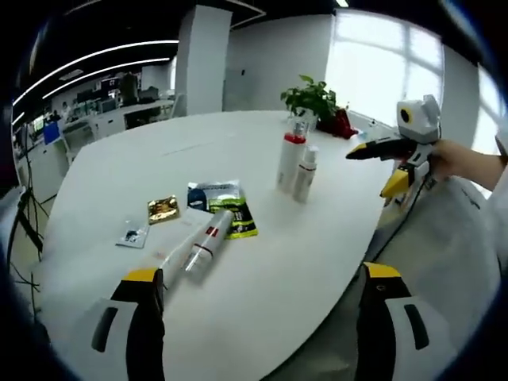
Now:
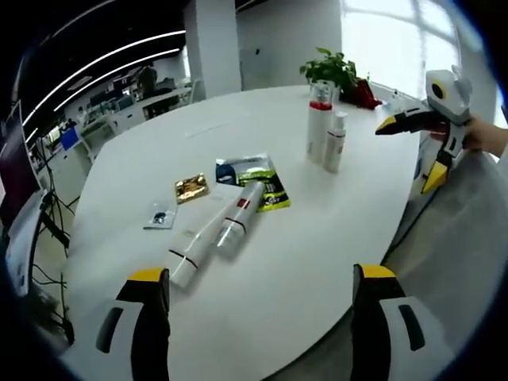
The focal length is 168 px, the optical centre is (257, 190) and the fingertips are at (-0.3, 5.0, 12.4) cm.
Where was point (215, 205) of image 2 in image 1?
[185, 230]
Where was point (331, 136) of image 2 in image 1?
[302, 169]
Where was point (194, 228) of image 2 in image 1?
[163, 251]
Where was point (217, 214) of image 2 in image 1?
[186, 239]
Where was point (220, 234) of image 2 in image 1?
[188, 259]
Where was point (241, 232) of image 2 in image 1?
[209, 258]
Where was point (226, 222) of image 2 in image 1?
[195, 248]
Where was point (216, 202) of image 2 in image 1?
[185, 227]
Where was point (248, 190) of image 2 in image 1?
[217, 218]
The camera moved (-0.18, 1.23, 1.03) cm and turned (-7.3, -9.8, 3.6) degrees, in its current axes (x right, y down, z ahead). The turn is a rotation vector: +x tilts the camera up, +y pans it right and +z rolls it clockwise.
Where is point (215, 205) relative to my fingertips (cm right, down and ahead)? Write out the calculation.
In image 1: (185, 230)
Lens distortion: small
With the camera's turn undone = (185, 230) rotated by (7.3, 9.8, -3.6) degrees = (220, 210)
Disparity in x = 220 - 215 = 5 px, too small to triangulate
Depth ≈ 24.9 cm
Right of the camera = (x - centre x) × depth / focal length = (215 - 257) × 24.9 / 168 = -6.2 cm
Down from the camera = (y - centre y) × depth / focal length = (205 - 190) × 24.9 / 168 = 2.2 cm
Offset = (right, down, depth) - fingertips = (-6.2, 2.2, 24.9) - (-0.3, 5.0, 12.4) = (-5.9, -2.8, 12.5) cm
Between the fingers? no
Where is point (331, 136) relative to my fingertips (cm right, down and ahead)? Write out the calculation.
In image 1: (302, 169)
Lens distortion: too large to triangulate
Depth ≈ 27.4 cm
Right of the camera ≈ 13.4 cm
Down from the camera ≈ -9.8 cm
Offset = (right, down, depth) - fingertips = (13.4, -9.8, 27.4) - (-0.3, 5.0, 12.4) = (13.7, -14.8, 15.0) cm
Between the fingers? no
